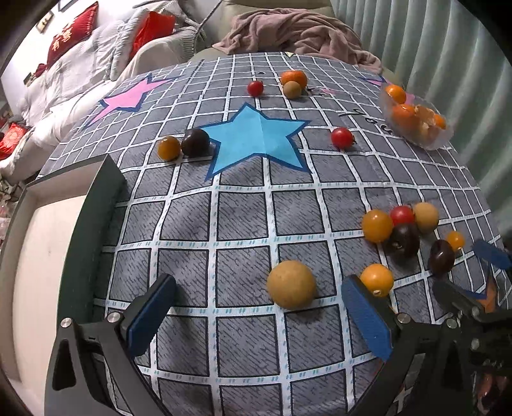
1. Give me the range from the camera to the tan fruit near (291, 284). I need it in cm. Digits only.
9.3
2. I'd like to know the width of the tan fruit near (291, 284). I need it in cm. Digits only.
2.5
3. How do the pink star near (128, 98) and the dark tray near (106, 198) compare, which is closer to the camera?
dark tray
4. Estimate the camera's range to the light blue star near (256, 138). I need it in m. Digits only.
0.181
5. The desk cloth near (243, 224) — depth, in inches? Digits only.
5.2
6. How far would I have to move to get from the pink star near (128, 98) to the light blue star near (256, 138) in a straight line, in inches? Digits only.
12.8
